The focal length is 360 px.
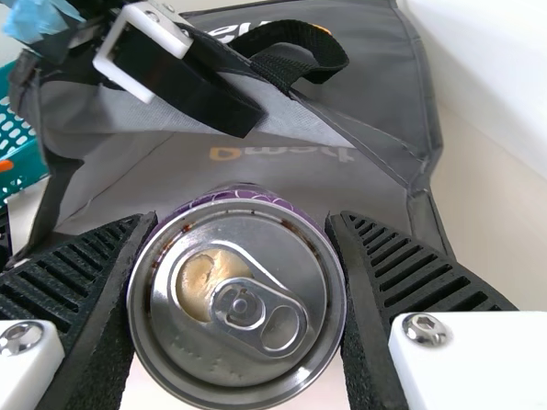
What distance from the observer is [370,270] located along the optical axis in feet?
0.291

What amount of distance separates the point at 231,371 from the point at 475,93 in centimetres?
45.3

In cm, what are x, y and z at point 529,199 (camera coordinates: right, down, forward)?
(28.0, -0.6, 39.4)

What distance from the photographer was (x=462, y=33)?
15.75 inches

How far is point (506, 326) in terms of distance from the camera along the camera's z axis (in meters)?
0.064

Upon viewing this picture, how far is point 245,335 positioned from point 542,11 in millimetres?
393

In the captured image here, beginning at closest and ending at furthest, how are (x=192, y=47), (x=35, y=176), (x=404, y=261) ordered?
(x=404, y=261), (x=192, y=47), (x=35, y=176)

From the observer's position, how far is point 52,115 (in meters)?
0.214

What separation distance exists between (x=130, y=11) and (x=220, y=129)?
75 millimetres

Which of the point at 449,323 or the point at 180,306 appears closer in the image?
the point at 449,323

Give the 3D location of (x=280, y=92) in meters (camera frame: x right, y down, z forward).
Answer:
(0.005, -0.069, 0.222)

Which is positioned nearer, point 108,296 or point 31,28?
point 108,296

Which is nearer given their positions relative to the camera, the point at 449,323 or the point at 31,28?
the point at 449,323

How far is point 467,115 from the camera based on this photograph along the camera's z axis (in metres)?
0.456

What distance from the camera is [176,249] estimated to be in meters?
0.091

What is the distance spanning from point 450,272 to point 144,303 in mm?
73

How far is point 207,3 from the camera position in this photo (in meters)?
0.766

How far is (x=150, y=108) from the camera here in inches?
8.75

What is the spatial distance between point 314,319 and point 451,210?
1.189 feet

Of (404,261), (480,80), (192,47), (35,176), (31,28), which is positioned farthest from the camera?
(35,176)

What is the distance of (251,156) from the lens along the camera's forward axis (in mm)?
418

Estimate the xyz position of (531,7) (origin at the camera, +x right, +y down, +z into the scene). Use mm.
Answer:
(234, -179, 324)

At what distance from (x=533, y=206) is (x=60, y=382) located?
456mm
